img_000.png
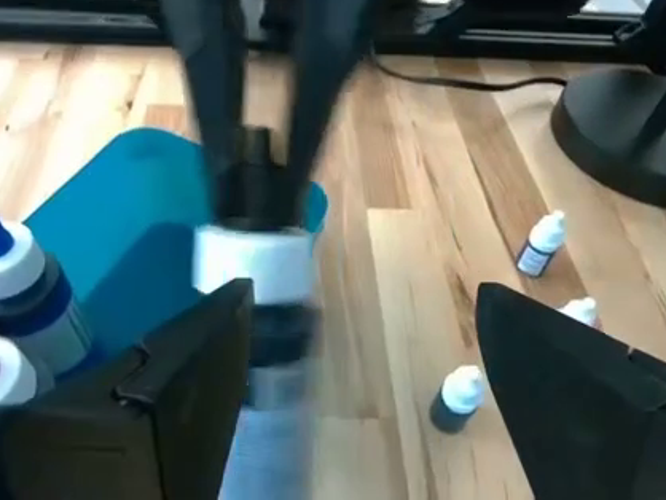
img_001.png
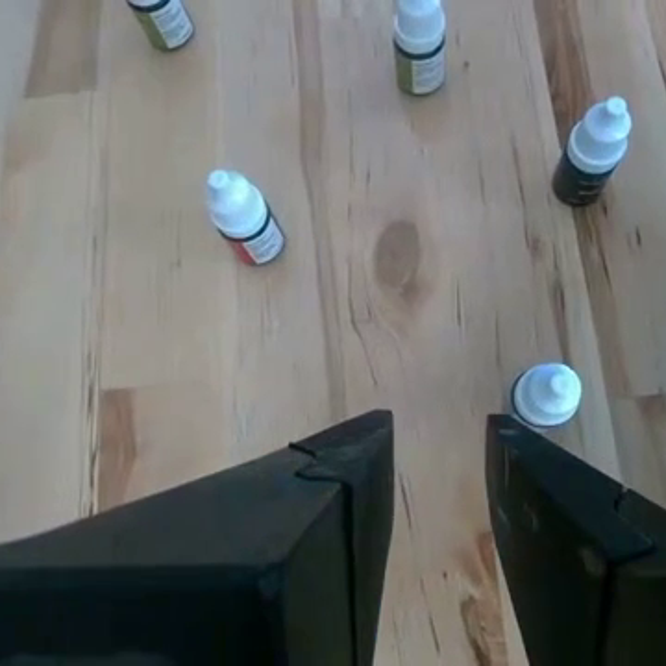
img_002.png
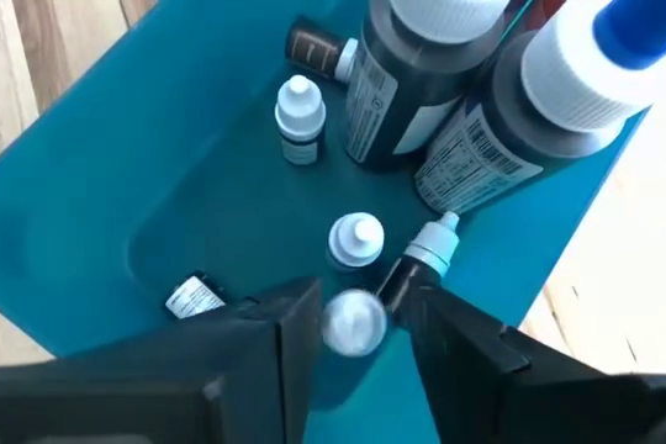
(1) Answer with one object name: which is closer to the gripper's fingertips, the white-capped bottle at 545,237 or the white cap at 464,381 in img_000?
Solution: The white cap.
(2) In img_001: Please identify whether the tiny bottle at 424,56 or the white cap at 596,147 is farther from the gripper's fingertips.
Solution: The tiny bottle.
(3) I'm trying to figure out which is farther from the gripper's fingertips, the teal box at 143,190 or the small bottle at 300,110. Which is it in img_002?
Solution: The teal box.
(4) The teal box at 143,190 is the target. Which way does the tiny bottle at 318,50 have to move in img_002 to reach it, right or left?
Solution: Left.
